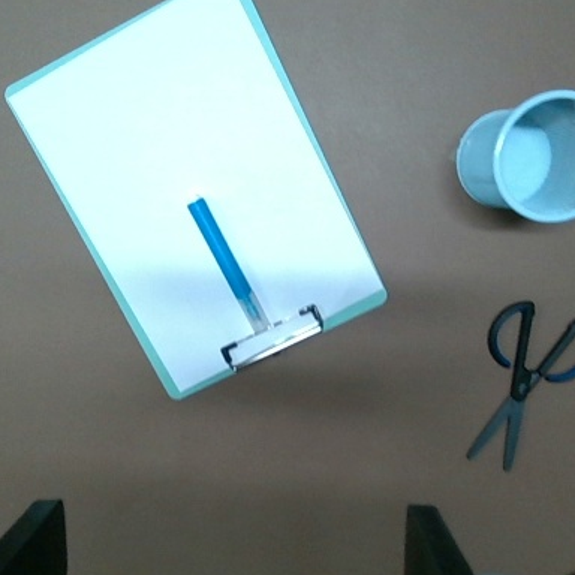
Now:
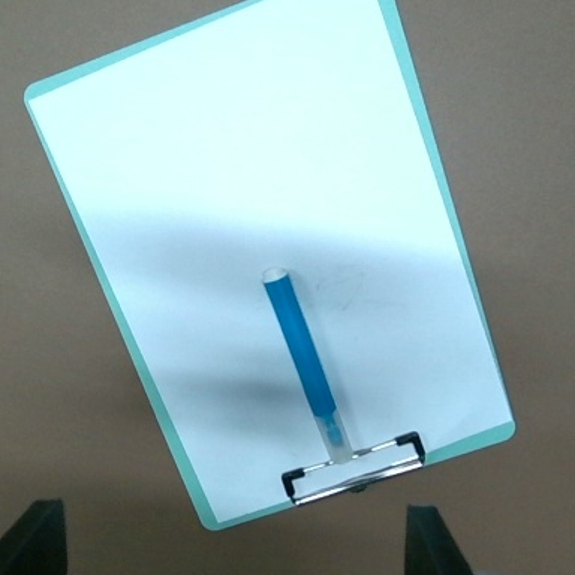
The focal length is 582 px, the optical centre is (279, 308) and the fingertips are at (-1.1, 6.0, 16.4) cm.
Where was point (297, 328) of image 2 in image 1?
[214, 235]
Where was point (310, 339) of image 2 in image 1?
[225, 242]
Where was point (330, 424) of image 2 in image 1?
[248, 303]
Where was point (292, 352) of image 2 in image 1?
[214, 253]
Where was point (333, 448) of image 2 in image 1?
[254, 322]
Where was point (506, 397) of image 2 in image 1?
[375, 270]
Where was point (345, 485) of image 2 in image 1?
[268, 351]
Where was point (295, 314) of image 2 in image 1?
[211, 225]
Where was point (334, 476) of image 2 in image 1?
[259, 345]
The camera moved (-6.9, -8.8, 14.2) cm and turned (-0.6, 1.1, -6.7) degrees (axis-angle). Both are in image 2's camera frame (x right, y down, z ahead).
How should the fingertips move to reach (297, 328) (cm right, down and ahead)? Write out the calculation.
In image 1: (214, 235)
Lens distortion: small
With the camera's turn undone = (214, 235) rotated by (0.6, -1.1, 6.7) degrees = (212, 221)
Shift in y = 221 - 328 = -107 px
Pixels from centre = 221 - 308 = -87 px
Depth = (focal length · move down - pixels from centre · move ahead) / shift = (582 · (-8.8) - (-87) · 14.2) / (-107) = (-5121.6 - (-1235.4)) / (-107) = -3886.2 / (-107) = 36.3 cm
Right of the camera = (x - centre x) · depth / focal length = (297 - 279) · 36.3 / 582 = 1.1 cm
Down from the camera = (y - centre y) · depth / focal length = (328 - 308) · 36.3 / 582 = 1.2 cm
Offset = (right, down, depth) - fingertips = (1.1, 1.2, 36.3) - (-1.1, 6.0, 16.4) = (2.2, -4.8, 19.9) cm
Is that point where the fingertips would close? no
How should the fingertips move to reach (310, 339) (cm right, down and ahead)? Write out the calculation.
In image 1: (225, 242)
Lens distortion: small
With the camera's turn undone = (225, 242) rotated by (0.6, -1.1, 6.7) degrees = (222, 229)
Shift in y = 229 - 339 = -110 px
Pixels from centre = 229 - 308 = -79 px
Depth = (focal length · move down - pixels from centre · move ahead) / shift = (582 · (-8.8) - (-79) · 14.2) / (-110) = (-5121.6 - (-1121.8)) / (-110) = -3999.8 / (-110) = 36.4 cm
Right of the camera = (x - centre x) · depth / focal length = (310 - 279) · 36.4 / 582 = 1.9 cm
Down from the camera = (y - centre y) · depth / focal length = (339 - 308) · 36.4 / 582 = 1.9 cm
Offset = (right, down, depth) - fingertips = (1.9, 1.9, 36.4) - (-1.1, 6.0, 16.4) = (3.0, -4.1, 20.0) cm
Is that point where the fingertips would close? no
